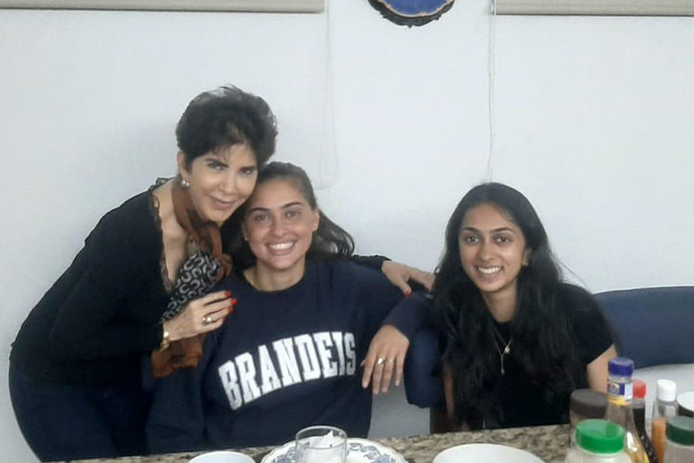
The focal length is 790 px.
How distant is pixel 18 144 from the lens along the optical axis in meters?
1.44

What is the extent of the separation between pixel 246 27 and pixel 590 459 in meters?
0.98

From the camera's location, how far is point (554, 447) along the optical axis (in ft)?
4.00

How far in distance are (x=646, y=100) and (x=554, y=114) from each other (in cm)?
21

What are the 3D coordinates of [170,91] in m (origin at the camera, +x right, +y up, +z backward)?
(-0.33, 0.26, -1.46)

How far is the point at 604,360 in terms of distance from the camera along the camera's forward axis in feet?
4.91

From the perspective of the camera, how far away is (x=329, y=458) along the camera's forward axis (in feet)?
3.11

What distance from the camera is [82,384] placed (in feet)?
4.86

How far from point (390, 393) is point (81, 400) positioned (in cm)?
60

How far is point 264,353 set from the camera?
1.48 meters

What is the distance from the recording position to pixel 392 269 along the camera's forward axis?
1564 mm

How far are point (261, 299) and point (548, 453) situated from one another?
0.59m

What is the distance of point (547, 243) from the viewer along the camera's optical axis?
1560 mm

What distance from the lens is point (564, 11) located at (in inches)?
62.5

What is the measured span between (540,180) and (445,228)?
229 millimetres

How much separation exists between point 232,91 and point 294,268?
353mm

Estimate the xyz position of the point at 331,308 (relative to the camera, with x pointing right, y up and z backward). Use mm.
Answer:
(-30, -148, -1508)

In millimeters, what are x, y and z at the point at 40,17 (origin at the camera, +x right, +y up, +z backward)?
(-552, 386, -1417)
